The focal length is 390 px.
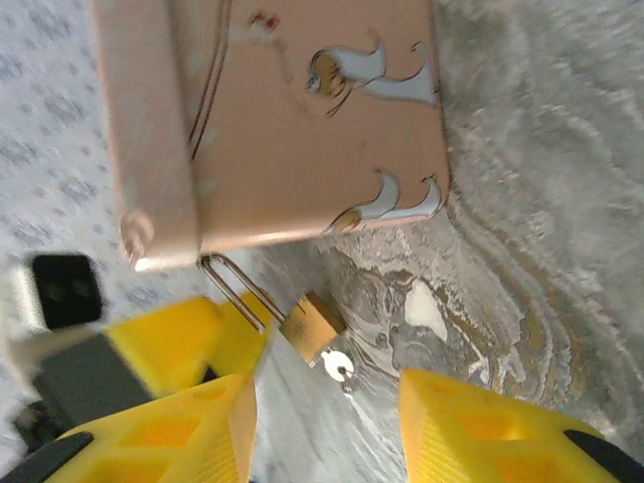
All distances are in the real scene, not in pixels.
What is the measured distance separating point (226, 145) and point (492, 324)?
0.269 ft

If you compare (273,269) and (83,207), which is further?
(83,207)

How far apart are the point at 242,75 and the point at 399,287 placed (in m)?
0.09

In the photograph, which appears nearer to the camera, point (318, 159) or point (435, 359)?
point (318, 159)

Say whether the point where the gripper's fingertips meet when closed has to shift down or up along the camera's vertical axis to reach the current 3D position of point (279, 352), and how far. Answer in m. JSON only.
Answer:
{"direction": "down", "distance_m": 0.050}

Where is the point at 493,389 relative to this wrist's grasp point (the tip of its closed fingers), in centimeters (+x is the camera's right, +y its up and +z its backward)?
(4.6, -0.6, -1.5)

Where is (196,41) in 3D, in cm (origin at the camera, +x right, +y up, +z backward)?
(-2.7, 4.2, -8.2)

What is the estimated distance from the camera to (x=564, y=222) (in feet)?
0.27

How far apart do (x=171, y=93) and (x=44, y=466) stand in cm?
6.8

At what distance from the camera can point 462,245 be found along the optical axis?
0.11 metres

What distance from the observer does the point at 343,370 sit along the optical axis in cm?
19.5

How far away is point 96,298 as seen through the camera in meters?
0.21

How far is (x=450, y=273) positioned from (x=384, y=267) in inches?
1.38

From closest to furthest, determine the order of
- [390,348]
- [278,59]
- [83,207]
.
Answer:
1. [278,59]
2. [390,348]
3. [83,207]

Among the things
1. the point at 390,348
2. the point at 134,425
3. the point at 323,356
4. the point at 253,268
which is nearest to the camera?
the point at 134,425

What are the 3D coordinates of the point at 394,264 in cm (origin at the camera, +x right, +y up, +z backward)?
(2.6, -0.8, -14.3)

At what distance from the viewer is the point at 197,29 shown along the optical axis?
82 millimetres

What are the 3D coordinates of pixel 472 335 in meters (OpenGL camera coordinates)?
(0.043, -0.027, -0.113)

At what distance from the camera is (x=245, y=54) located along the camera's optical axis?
86mm

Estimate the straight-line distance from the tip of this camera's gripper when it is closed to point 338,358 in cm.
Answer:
10.6

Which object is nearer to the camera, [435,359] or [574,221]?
[574,221]

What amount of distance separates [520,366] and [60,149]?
25.02 inches

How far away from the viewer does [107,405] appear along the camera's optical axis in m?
0.14

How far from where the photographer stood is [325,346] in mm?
187

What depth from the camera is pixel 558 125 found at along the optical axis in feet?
0.27

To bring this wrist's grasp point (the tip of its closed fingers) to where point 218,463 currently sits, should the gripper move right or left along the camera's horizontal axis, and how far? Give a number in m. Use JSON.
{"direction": "left", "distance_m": 0.019}

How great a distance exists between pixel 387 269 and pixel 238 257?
25.2 centimetres
